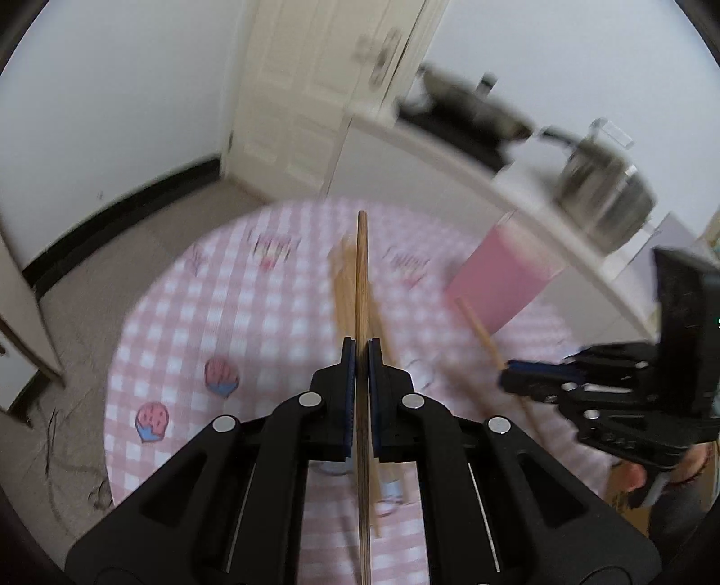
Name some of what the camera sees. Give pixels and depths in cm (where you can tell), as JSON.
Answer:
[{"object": "single chopstick", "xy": [362, 279]}, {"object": "cup", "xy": [500, 288], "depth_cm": 23.7}, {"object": "table", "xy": [180, 342], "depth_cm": 17.3}]

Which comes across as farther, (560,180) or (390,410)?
(560,180)

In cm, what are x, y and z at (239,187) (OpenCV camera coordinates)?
(-72.6, -53.8, 148.0)

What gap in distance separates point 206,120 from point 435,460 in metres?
1.672

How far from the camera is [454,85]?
476 mm

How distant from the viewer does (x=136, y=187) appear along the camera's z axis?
102.2cm

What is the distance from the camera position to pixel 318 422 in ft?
0.232

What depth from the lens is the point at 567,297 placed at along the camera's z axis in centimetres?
48.7

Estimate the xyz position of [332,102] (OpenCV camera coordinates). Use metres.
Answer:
(-0.121, -0.722, 0.980)

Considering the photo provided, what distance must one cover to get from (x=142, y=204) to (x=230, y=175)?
584 millimetres

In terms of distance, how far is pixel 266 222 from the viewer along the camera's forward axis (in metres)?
0.290

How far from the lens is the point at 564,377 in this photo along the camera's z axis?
128 mm

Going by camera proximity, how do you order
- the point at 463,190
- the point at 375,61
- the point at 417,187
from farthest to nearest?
1. the point at 375,61
2. the point at 417,187
3. the point at 463,190

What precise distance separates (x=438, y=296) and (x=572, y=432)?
0.242 metres

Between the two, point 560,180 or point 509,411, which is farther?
point 560,180

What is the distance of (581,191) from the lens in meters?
0.500

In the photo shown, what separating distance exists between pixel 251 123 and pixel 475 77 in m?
1.092

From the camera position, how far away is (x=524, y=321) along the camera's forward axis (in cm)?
32.1
